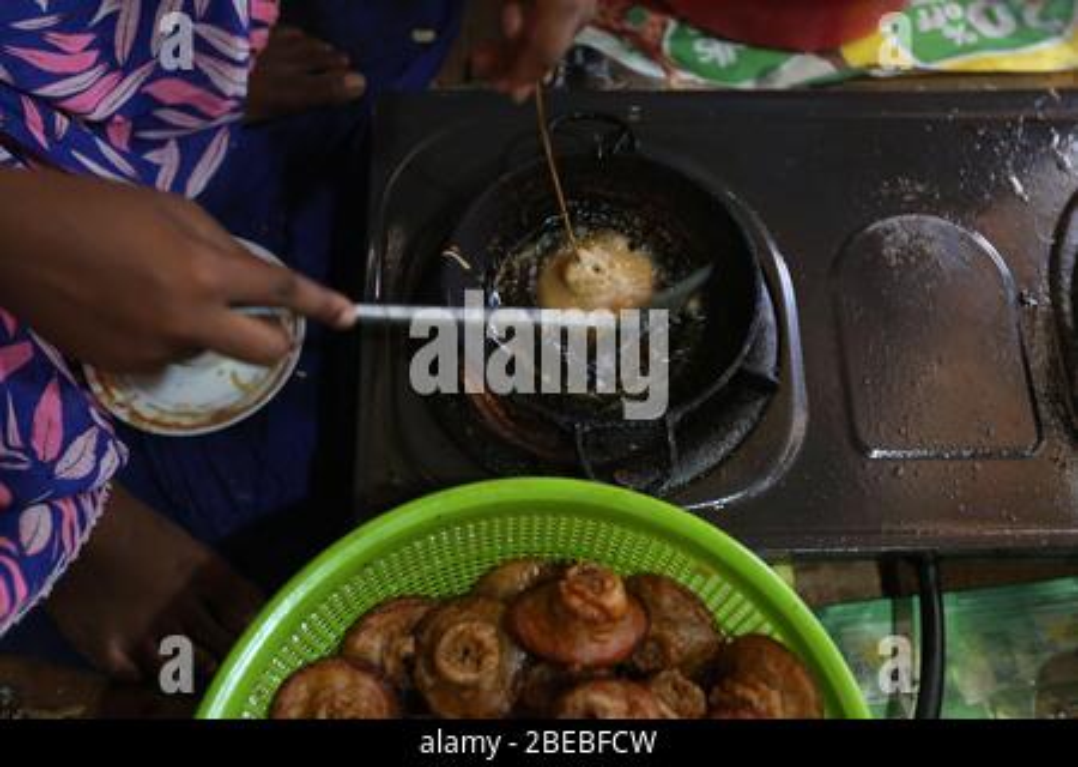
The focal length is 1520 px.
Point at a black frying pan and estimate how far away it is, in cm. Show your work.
Pixel: (645, 221)
Edges: (485, 192), (758, 322)
Span in the image = √((758 - 485)² + (322 - 192)²) = 302 px
True span ≈ 19.2 cm
Depth = focal length · true span / span in the image = 1520 · 19.2 / 302 = 96.6 cm
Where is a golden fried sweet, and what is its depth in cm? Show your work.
Pixel: (578, 619)
Edges: (509, 619), (645, 619)
Span in the image = 645 - 509 = 136 px
True span ≈ 6.8 cm
Depth = focal length · true span / span in the image = 1520 · 6.8 / 136 = 76.0 cm
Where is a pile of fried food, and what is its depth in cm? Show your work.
Pixel: (549, 655)
Edges: (281, 689), (798, 660)
Span in the image = √((798 - 281)² + (689 - 660)²) = 518 px
True span ≈ 26.3 cm
Depth = focal length · true span / span in the image = 1520 · 26.3 / 518 = 77.2 cm
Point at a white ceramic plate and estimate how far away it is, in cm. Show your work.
Pixel: (197, 387)
Edges: (116, 415), (300, 351)
Span in the image = √((300 - 116)² + (415 - 351)²) = 195 px
True span ≈ 14.2 cm
Depth = focal length · true span / span in the image = 1520 · 14.2 / 195 = 110.7 cm
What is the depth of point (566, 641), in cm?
76.1
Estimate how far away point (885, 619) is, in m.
1.019
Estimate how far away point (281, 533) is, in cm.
110.1
